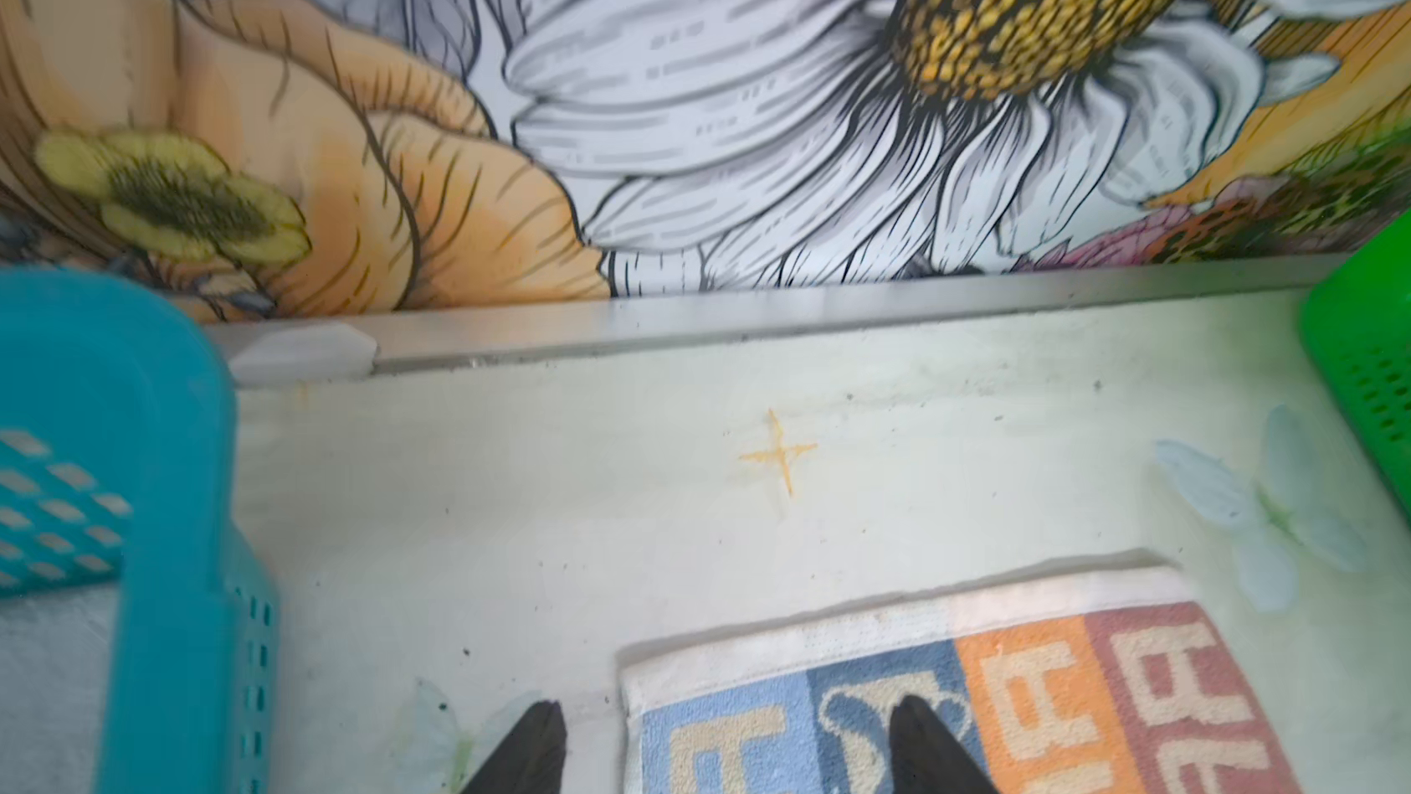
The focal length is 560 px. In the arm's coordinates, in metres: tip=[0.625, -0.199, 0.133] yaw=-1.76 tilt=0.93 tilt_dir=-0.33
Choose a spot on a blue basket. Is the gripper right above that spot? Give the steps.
Blue basket: pixel (89, 387)
Spot straight below the gripper: (665, 724)
Error right in the image ≈ -0.125 m
Error up in the image ≈ 0.059 m
Image right, in the arm's axes = (cos(yaw), sin(yaw)) = (cos(-1.76), sin(-1.76)) = (-0.188, -0.982)
Image up, in the arm's axes = (-sin(yaw), cos(yaw)) = (0.982, -0.188)
Move = error right × image right + error up × image up = -0.125 × (-0.188, -0.982) + 0.059 × (0.982, -0.188) = (0.081, 0.112) m
Goal = tip + move = (0.625, -0.199) + (0.081, 0.112) = (0.706, -0.087) m
Length of the move = √(0.081² + 0.112²) = 0.138 m
Lined up (within 0.02 m)? 0.138 ≥ 0.02, so no
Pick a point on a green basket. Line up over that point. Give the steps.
Green basket: pixel (1388, 321)
Spot straight below the gripper: (665, 724)
Error right in the image ≈ 0.350 m
Error up in the image ≈ 0.162 m
Image right, in the arm's axes = (cos(yaw), sin(yaw)) = (cos(-1.76), sin(-1.76)) = (-0.188, -0.982)
Image up, in the arm's axes = (-sin(yaw), cos(yaw)) = (0.982, -0.188)
Move = error right × image right + error up × image up = 0.350 × (-0.188, -0.982) + 0.162 × (0.982, -0.188) = (0.093, -0.374) m
Goal = tip + move = (0.625, -0.199) + (0.093, -0.374) = (0.718, -0.573) m
Length of the move = √(0.093² + (-0.374)²) = 0.385 m
Lined up before the move (within 0.02 m)? 0.385 ≥ 0.02, so no
